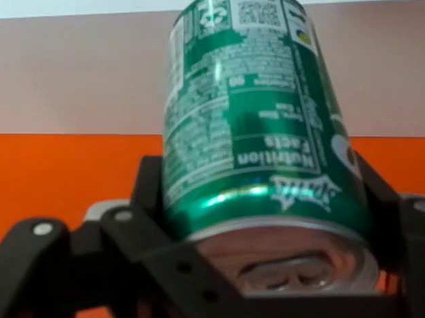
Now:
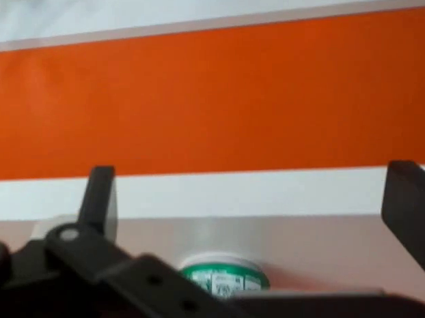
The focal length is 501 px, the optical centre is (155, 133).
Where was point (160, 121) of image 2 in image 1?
out of view
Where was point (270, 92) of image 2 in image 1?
out of view
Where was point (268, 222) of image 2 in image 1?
hidden
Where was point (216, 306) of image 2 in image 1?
on the gripper
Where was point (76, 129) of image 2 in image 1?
out of view
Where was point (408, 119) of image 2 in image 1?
out of view
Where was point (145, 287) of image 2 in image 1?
on the gripper
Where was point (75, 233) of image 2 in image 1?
on the gripper
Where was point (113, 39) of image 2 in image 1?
out of view
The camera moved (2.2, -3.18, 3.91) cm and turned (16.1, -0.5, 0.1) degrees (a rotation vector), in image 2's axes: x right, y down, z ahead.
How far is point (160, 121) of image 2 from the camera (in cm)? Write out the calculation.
In image 1: out of view, so can't triangulate
Depth: about 59.8 cm
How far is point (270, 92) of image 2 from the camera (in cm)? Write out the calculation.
In image 1: out of view, so can't triangulate
Depth: about 59.1 cm
